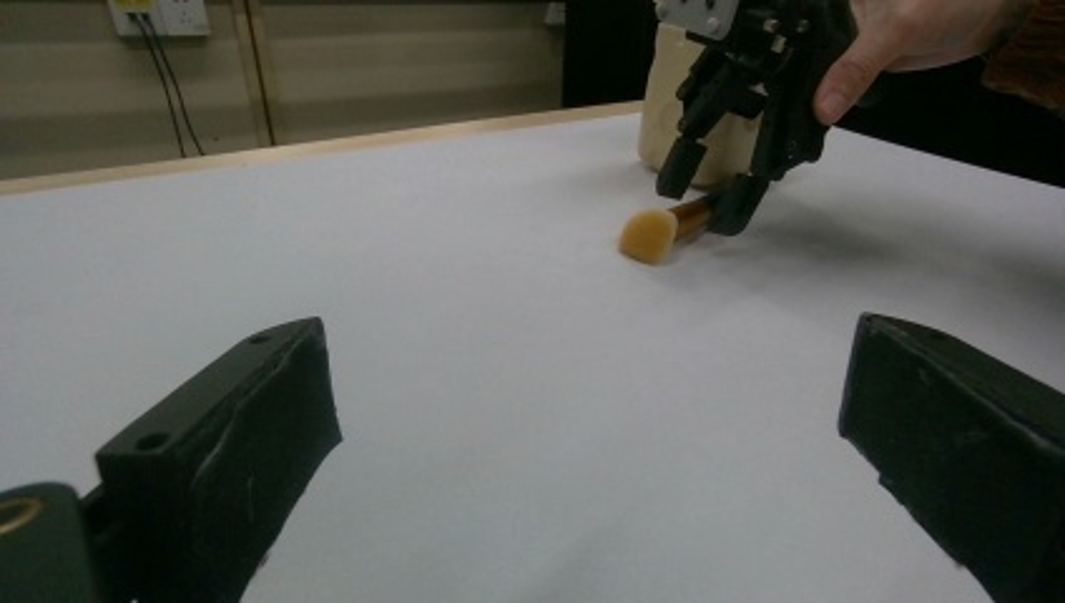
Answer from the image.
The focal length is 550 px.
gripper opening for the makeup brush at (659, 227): 2.3 cm.
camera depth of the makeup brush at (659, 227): 31.5 cm.
